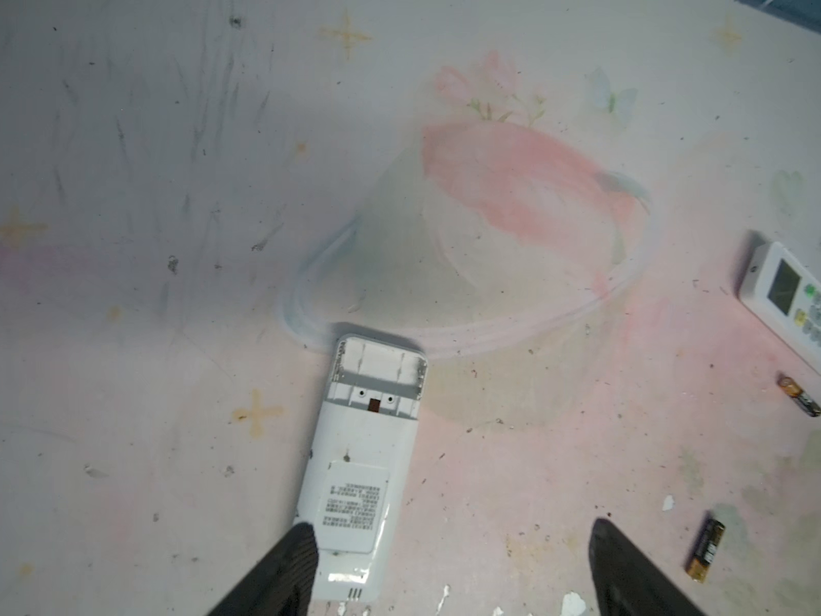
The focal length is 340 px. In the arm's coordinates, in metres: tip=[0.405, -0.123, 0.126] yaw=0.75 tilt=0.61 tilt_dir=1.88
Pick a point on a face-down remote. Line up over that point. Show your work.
Face-down remote: pixel (364, 453)
Spot straight below the gripper: (393, 451)
Offset right in the picture ≈ -0.016 m
Offset up in the picture ≈ -0.001 m
Picture right, in the arm's axes = (cos(yaw), sin(yaw)) = (cos(0.75), sin(0.75)) = (0.732, 0.682)
Picture up, in the arm's axes = (-sin(yaw), cos(yaw)) = (-0.682, 0.732)
Move = offset right × picture right + offset up × picture up = -0.016 × (0.732, 0.682) + (-0.001) × (-0.682, 0.732) = (-0.011, -0.012) m
New position = tip + move = (0.405, -0.123) + (-0.011, -0.012) = (0.394, -0.135) m
Length of the move = √((-0.011)² + (-0.012)²) = 0.016 m
Lined up to begin with (within 0.02 m)? 0.016 < 0.02, so yes
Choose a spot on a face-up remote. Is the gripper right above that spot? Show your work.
Face-up remote: pixel (801, 312)
Spot straight below the gripper: (393, 451)
Offset right in the picture ≈ 0.335 m
Offset up in the picture ≈ 0.083 m
Picture right, in the arm's axes = (cos(yaw), sin(yaw)) = (cos(0.75), sin(0.75)) = (0.732, 0.682)
Picture up, in the arm's axes = (-sin(yaw), cos(yaw)) = (-0.682, 0.732)
Move = offset right × picture right + offset up × picture up = 0.335 × (0.732, 0.682) + 0.083 × (-0.682, 0.732) = (0.189, 0.289) m
New position = tip + move = (0.405, -0.123) + (0.189, 0.289) = (0.594, 0.166) m
Length of the move = √(0.189² + 0.289²) = 0.345 m
Lined up (within 0.02 m)? 0.345 ≥ 0.02, so no
